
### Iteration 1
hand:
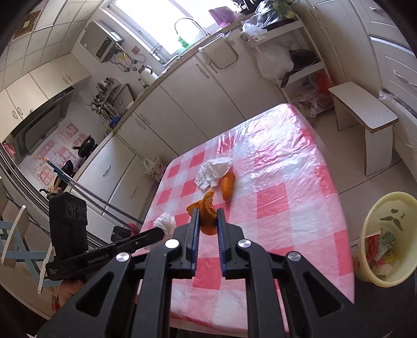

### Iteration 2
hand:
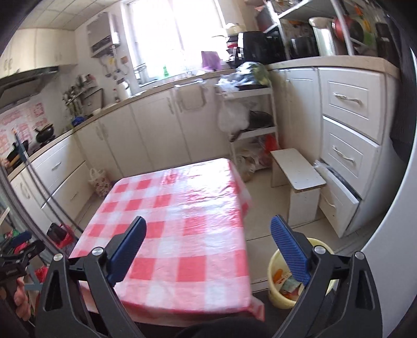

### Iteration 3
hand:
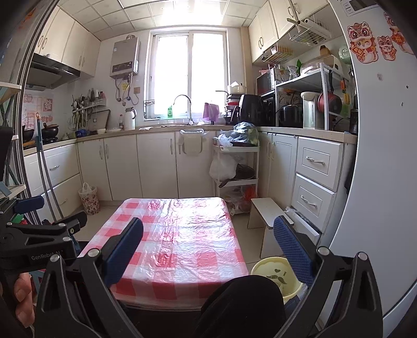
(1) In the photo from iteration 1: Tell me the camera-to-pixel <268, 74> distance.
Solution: 754 millimetres.
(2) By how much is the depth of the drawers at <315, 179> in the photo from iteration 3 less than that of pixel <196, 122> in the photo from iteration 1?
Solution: 605 millimetres.
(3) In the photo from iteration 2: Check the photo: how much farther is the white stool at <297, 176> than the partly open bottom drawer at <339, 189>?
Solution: 167 millimetres.
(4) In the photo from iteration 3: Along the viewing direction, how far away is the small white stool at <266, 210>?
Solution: 973 millimetres.
